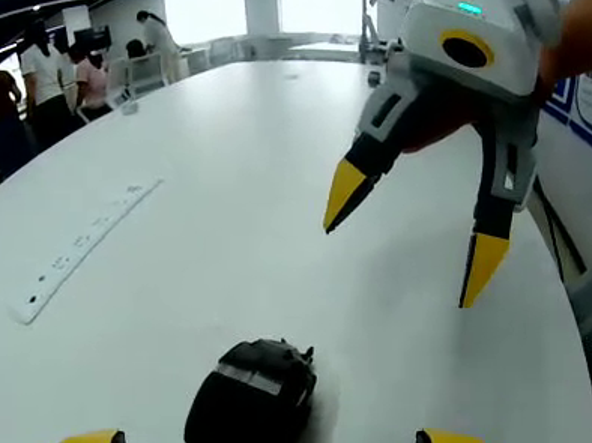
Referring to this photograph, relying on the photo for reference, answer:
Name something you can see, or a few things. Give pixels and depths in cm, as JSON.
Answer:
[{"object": "tape measure", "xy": [250, 415], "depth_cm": 11.2}]

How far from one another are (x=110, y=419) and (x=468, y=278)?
10.55 inches

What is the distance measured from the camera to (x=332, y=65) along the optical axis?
1.54 metres

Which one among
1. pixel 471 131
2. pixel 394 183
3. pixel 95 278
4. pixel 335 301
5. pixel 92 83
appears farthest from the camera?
pixel 92 83

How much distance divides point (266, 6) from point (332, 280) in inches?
208.70

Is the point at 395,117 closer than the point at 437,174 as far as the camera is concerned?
Yes

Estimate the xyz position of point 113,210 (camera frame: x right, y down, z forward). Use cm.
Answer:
(-26.1, -2.5, 40.6)

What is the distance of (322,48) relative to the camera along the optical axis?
8.935ft

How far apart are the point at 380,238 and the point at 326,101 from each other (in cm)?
61.5

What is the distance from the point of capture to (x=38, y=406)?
168 millimetres

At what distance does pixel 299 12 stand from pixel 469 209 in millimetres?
4969

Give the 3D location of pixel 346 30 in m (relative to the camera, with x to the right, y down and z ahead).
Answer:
(0.753, -2.897, 4.115)

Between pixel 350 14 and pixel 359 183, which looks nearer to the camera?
pixel 359 183

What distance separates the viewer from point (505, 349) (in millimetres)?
217

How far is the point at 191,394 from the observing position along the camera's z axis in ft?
0.64

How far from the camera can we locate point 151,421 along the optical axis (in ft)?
0.57

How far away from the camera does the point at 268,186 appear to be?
1.421 feet

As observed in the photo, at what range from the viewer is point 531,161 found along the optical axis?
0.504 feet
